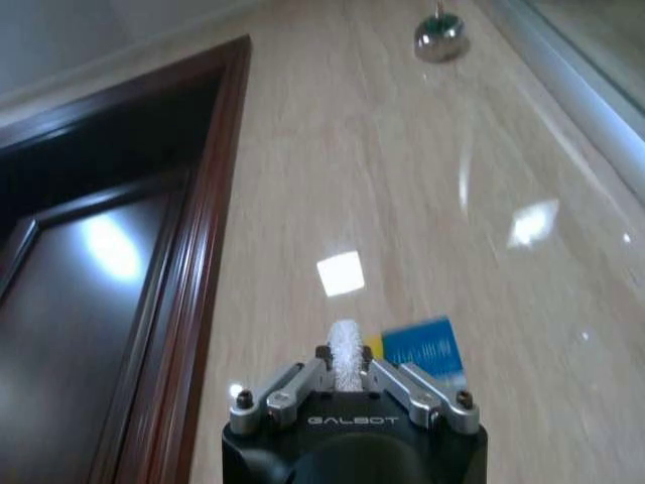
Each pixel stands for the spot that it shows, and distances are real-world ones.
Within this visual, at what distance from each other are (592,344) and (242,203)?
1.502 feet

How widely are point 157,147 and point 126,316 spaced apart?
1.343 ft

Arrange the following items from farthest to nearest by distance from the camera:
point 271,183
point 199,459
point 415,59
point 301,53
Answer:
point 301,53 > point 415,59 > point 271,183 > point 199,459

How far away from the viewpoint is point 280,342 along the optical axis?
0.377 metres

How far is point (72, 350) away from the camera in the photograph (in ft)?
1.938

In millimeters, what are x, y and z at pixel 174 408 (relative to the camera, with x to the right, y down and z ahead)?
(-158, 127, 339)

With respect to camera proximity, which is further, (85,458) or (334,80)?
(334,80)

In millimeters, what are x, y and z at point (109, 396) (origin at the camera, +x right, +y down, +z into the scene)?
(-347, 179, 516)

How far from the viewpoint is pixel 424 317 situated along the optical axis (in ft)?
1.145

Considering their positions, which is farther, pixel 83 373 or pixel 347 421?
pixel 83 373

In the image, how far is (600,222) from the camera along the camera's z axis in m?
0.356

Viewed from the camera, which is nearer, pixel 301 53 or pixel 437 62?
pixel 437 62

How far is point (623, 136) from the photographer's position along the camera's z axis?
374mm

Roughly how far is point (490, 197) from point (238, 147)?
1.425 feet

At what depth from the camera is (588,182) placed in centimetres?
38.7

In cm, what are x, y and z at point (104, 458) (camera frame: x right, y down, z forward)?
(-31.9, 22.8, 46.4)

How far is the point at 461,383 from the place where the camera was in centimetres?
30.3

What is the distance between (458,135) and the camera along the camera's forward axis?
0.485 metres

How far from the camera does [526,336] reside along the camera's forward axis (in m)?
0.313

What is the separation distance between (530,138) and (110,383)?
697 mm

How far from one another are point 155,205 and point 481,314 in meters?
0.728

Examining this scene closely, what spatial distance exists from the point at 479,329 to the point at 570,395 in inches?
3.24

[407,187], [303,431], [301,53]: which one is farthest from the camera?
[301,53]
